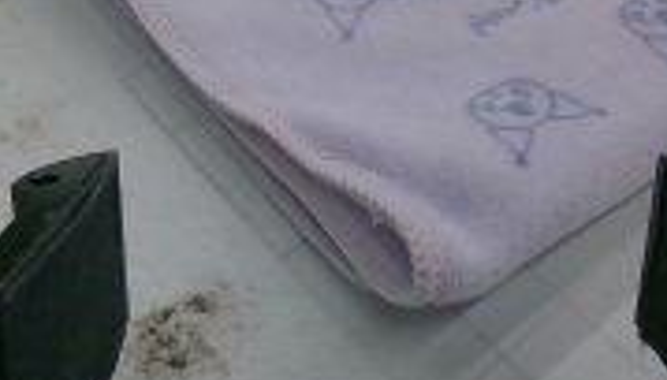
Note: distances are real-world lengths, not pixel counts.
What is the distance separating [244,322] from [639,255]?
0.09 m

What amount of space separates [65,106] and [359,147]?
85 mm

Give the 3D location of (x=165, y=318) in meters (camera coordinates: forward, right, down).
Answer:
(0.172, -0.036, 0.027)

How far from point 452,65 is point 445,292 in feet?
0.21

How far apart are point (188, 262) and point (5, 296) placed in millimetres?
110

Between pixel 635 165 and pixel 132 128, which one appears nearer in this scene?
pixel 635 165

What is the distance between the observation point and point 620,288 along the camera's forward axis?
177 millimetres

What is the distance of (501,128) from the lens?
178 mm

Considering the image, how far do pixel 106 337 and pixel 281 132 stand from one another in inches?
3.43

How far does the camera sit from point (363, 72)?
194mm

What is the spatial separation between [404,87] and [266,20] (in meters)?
0.04

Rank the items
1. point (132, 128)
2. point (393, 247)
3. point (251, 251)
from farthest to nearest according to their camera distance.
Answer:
point (132, 128), point (251, 251), point (393, 247)

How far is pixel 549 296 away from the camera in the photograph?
0.17 metres

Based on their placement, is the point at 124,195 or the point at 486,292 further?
the point at 124,195

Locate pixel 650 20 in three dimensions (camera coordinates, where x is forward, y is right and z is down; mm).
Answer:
(206, 80, -43)

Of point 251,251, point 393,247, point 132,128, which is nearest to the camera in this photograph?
point 393,247

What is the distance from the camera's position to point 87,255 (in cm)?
8.9

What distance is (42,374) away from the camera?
0.253 ft

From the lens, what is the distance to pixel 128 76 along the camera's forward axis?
8.44 inches

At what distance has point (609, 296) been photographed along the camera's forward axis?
0.17m

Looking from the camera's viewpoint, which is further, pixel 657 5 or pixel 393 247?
pixel 657 5

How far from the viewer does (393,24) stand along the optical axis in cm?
20.5

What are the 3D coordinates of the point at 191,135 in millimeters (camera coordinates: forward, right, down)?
(202, -36, -14)
